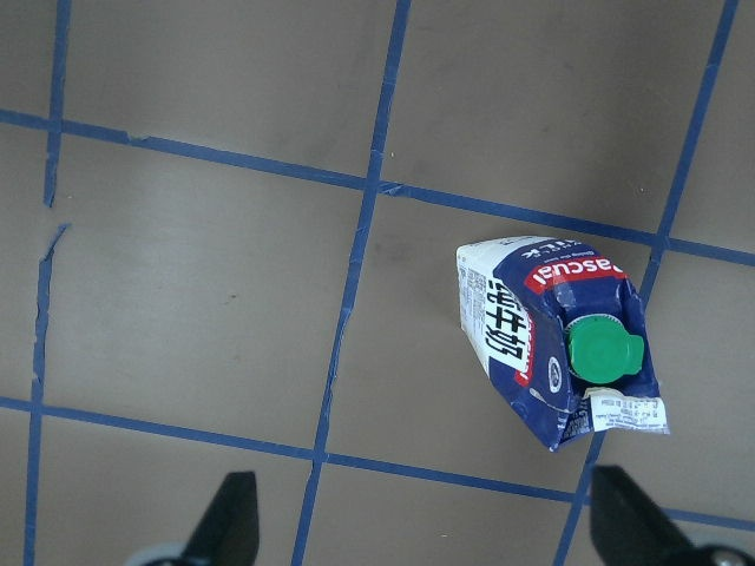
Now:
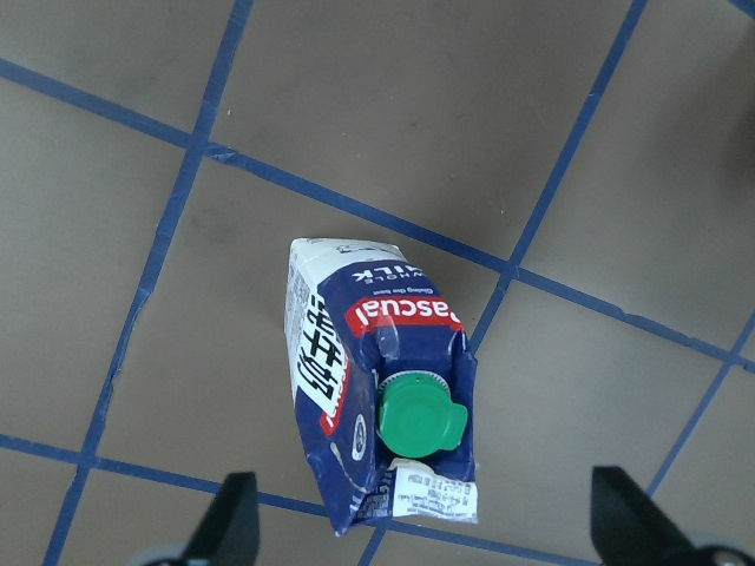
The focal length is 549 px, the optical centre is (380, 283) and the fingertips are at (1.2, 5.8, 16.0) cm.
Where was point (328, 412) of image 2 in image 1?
[521, 369]
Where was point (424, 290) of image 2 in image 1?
[586, 253]
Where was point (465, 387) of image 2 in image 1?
[637, 322]
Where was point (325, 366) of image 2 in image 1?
[511, 333]
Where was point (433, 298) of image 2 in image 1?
[595, 258]
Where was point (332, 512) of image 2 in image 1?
[542, 435]
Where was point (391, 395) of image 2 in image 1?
[576, 335]
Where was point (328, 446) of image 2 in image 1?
[527, 392]
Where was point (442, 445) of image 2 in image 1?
[627, 369]
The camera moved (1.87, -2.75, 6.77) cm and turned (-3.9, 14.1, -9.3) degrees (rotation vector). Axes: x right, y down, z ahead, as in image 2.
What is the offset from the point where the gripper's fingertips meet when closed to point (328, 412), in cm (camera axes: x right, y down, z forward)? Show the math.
Same point in image 1: (521, 369)
Lens distortion: small
Without the rotation = (521, 369) rotated by (3.9, -14.1, 9.3) degrees = (371, 339)
Disparity in y = 339 − 412 = -73 px
Pixels from centre = 339 − 283 = 56 px
Depth = (focal length × move down − pixels from centre × move ahead) ÷ disparity = (549 × (-2.75) − 56 × 6.77) ÷ (-73) = (-1509.75 − 379.12) ÷ (-73) = -1888.87 ÷ (-73) = 25.9 cm
Right of the camera = (x − centre x) × depth ÷ focal length = (328 − 380) × 25.9 ÷ 549 = -2.5 cm
Down from the camera = (y − centre y) × depth ÷ focal length = (412 − 283) × 25.9 ÷ 549 = 6.1 cm
Offset = (right, down, depth) − fingertips = (-2.5, 6.1, 25.9) − (1.2, 5.8, 16.0) = (-3.7, 0.3, 9.9) cm
Is that point where the fingertips would close? no
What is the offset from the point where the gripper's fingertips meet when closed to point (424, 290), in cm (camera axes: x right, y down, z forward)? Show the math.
Same point in image 1: (586, 253)
Lens distortion: small
Without the rotation = (586, 253) rotated by (3.9, -14.1, 9.3) degrees = (448, 240)
Disparity in y = 240 − 290 = -50 px
Pixels from centre = 240 − 283 = -43 px
Depth = (focal length × move down − pixels from centre × move ahead) ÷ disparity = (549 × (-2.75) − (-43) × 6.77) ÷ (-50) = (-1509.75 − (-291.11)) ÷ (-50) = -1218.64 ÷ (-50) = 24.4 cm
Right of the camera = (x − centre x) × depth ÷ focal length = (424 − 380) × 24.4 ÷ 549 = 2.0 cm
Down from the camera = (y − centre y) × depth ÷ focal length = (290 − 283) × 24.4 ÷ 549 = 0.3 cm
Offset = (right, down, depth) − fingertips = (2.0, 0.3, 24.4) − (1.2, 5.8, 16.0) = (0.8, -5.5, 8.4) cm
Is that point where the fingertips would close? no
